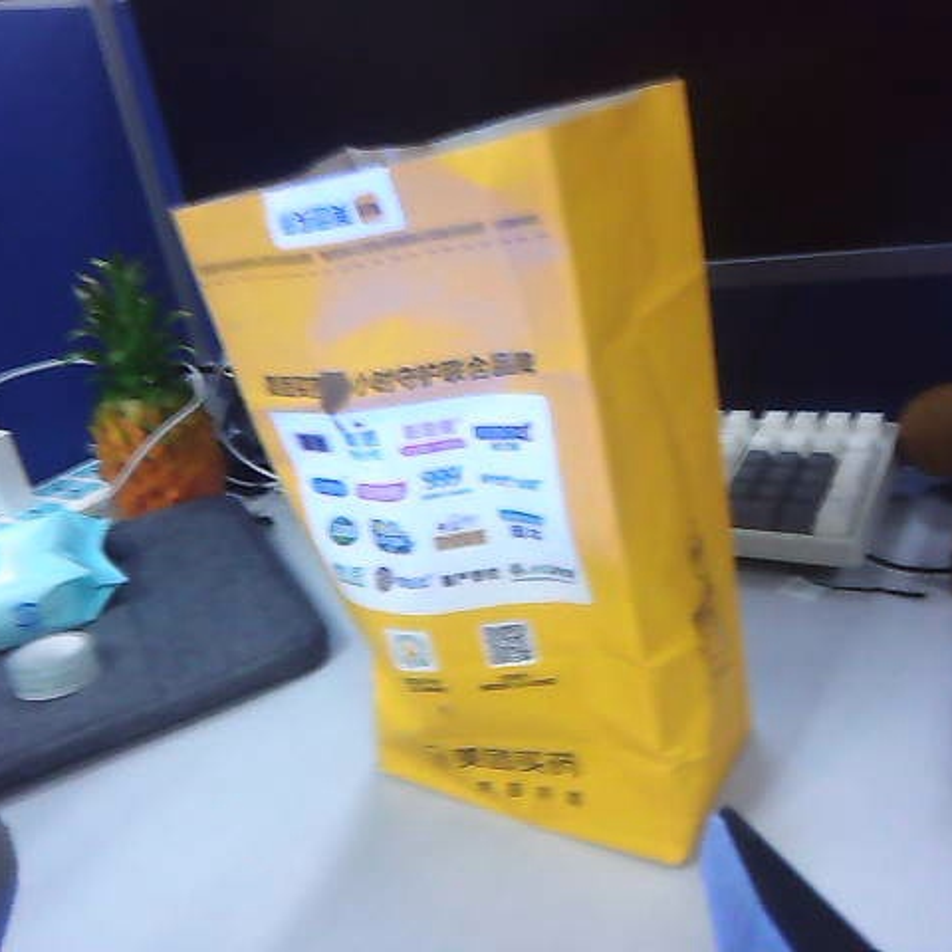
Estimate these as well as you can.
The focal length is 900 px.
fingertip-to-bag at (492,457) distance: 0.219 m
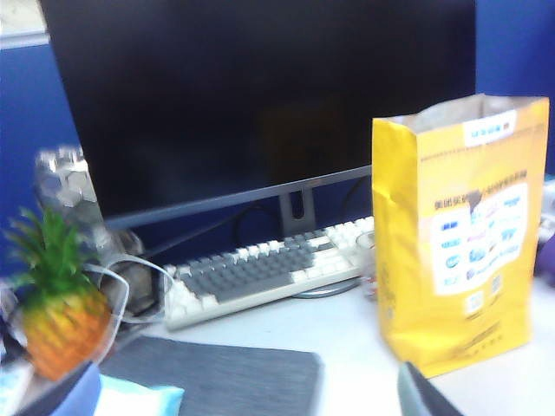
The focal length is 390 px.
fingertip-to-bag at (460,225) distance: 0.324 m
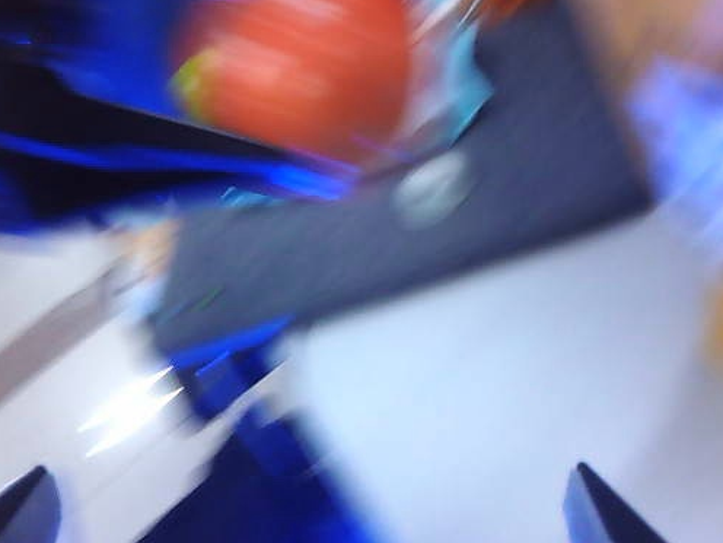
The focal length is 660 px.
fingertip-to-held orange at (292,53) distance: 0.114 m
